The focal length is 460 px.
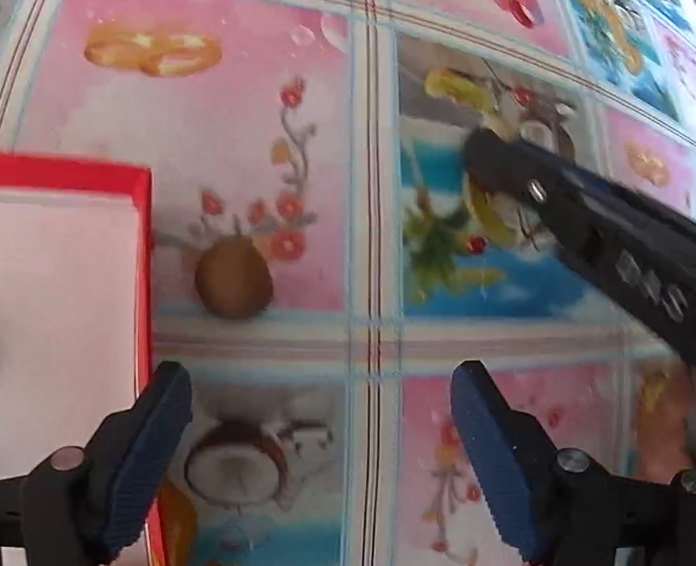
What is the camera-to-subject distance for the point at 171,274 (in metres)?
0.132

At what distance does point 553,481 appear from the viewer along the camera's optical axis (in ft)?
0.240

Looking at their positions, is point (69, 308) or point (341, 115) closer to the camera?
point (69, 308)

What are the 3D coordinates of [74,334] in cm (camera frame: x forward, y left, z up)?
(11.4, 7.8, -1.6)

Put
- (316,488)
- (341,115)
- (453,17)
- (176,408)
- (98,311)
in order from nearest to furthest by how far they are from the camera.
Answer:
(176,408)
(98,311)
(316,488)
(341,115)
(453,17)

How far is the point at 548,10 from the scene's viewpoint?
22.0cm

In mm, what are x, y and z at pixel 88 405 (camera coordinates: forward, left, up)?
(113, 74, -37)

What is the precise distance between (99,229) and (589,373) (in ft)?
0.678

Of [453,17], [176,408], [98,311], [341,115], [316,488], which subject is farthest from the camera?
[453,17]

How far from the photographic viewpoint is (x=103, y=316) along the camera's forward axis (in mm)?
118

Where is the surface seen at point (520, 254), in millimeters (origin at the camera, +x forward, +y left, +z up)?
(181, -72, 11)

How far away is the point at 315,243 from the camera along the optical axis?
0.150m

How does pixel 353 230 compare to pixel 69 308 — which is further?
pixel 353 230

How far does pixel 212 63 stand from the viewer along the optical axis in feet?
0.473

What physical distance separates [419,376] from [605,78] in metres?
0.220

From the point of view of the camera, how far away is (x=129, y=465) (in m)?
0.074

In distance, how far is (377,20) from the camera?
0.172 metres

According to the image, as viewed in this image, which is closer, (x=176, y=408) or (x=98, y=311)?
(x=176, y=408)

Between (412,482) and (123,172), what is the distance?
0.450 ft

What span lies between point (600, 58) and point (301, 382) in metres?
0.262

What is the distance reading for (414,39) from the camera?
0.177 m

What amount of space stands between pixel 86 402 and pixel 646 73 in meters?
0.381

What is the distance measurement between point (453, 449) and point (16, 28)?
9.04 inches
